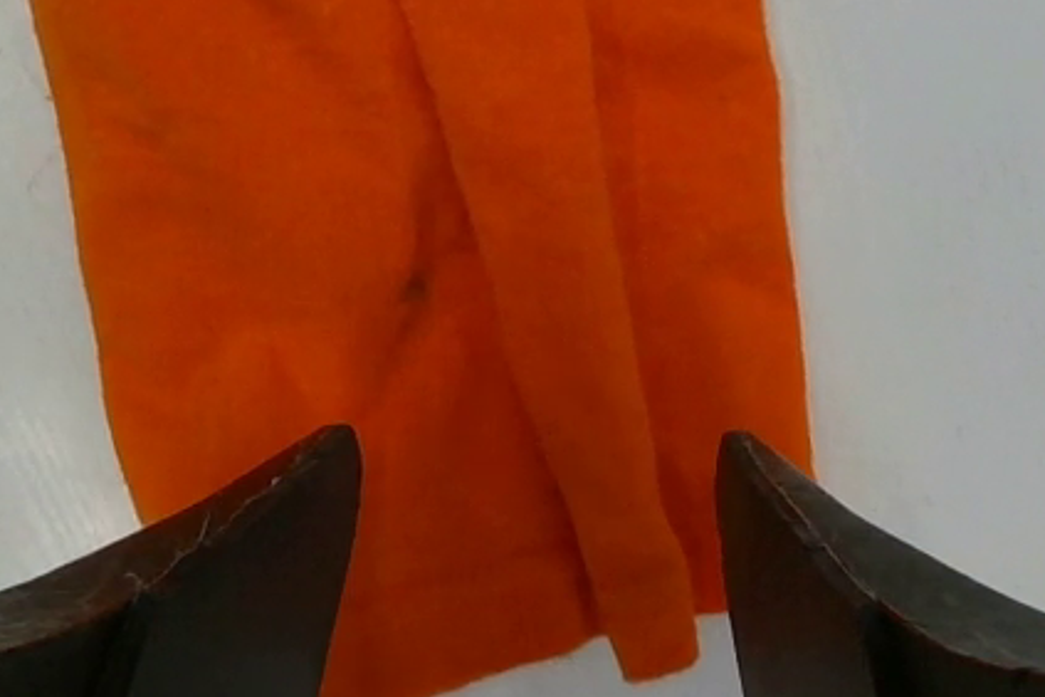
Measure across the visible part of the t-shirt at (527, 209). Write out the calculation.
True size ≈ 12.8 cm
Endpoints: (85, 273), (781, 173)
Size in pixels = √((781 − 85)² + (273 − 173)²) = 703 px
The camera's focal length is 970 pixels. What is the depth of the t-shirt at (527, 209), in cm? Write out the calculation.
Distance = focal length × true size / size in pixels = 970 × 12.8 / 703 = 17.7 cm
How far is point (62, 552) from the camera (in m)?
0.187
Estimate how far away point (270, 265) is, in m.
0.166
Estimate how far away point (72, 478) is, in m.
0.184
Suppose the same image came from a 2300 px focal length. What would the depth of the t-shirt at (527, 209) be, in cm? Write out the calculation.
Distance = focal length × true size / size in pixels = 2300 × 12.8 / 703 = 41.9 cm
